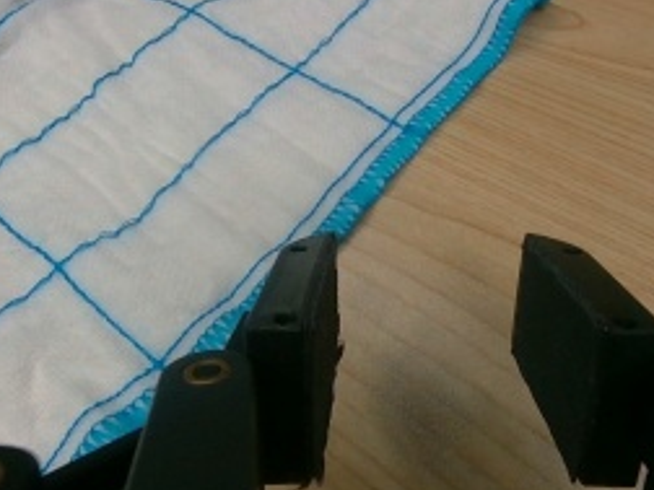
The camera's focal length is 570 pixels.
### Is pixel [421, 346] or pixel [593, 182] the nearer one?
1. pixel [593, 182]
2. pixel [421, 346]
2

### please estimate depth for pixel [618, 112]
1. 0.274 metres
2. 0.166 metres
2

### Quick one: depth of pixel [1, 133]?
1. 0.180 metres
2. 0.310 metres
1

